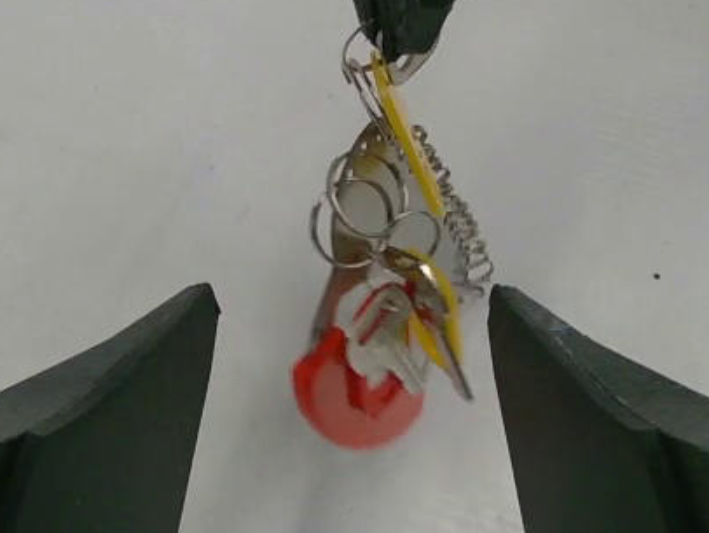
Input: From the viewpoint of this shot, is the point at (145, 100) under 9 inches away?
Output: No.
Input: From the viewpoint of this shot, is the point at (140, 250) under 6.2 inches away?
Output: No.
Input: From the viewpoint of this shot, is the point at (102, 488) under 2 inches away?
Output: No.
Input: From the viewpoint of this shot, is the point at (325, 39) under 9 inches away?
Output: No.
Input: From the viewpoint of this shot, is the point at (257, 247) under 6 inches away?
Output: No.
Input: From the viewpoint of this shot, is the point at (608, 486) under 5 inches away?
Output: Yes.
